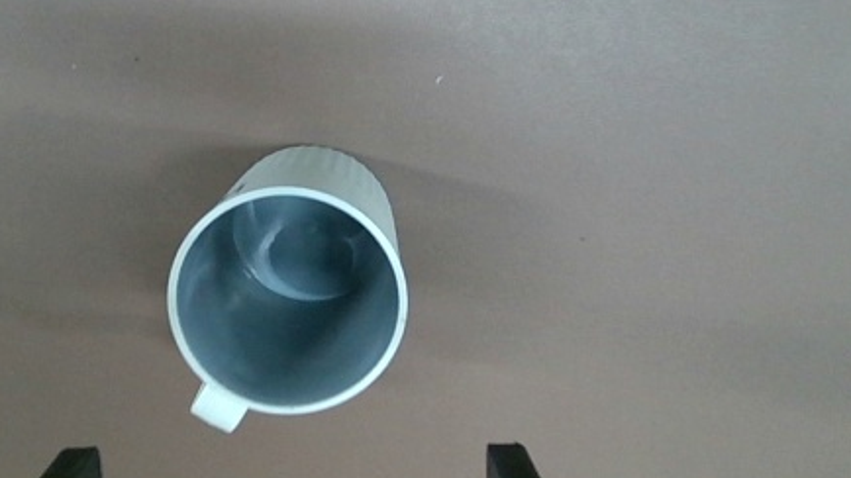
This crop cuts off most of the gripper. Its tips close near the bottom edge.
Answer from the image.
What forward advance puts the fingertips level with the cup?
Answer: Approximately 7.5in.
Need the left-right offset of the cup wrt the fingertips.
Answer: Left: 0.6in.
